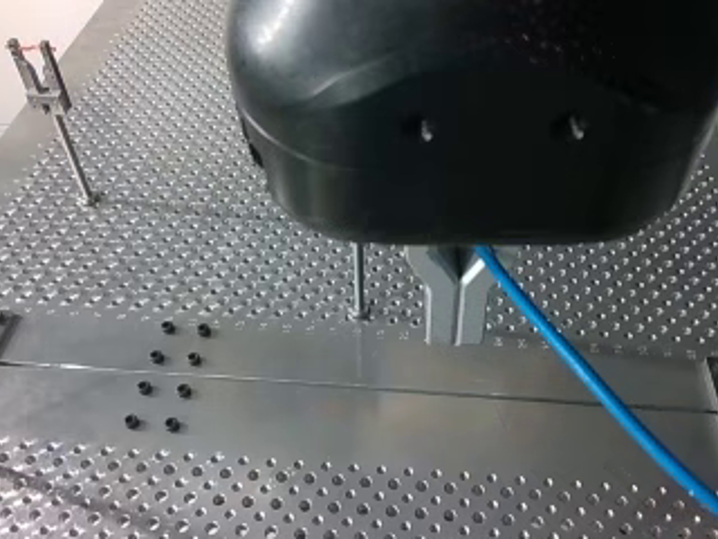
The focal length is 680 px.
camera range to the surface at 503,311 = 591 millimetres.
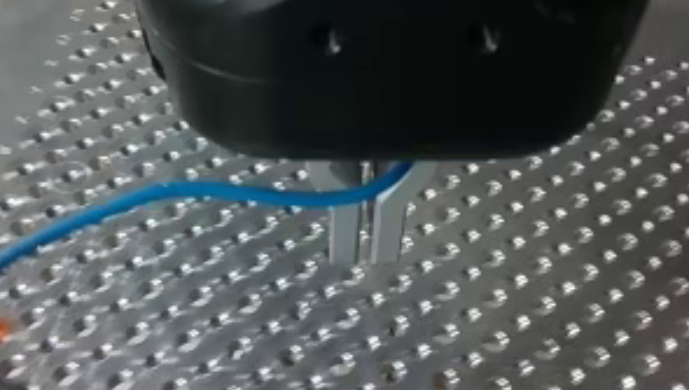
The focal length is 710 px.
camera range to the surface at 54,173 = 312 millimetres.
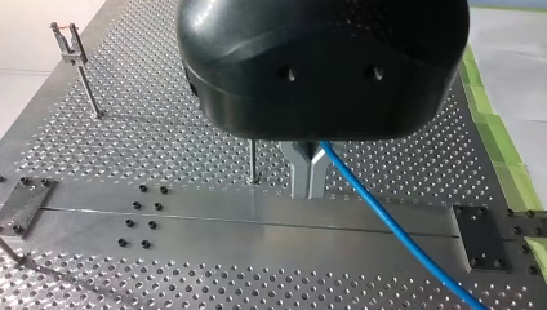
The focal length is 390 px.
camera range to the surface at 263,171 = 607 millimetres.
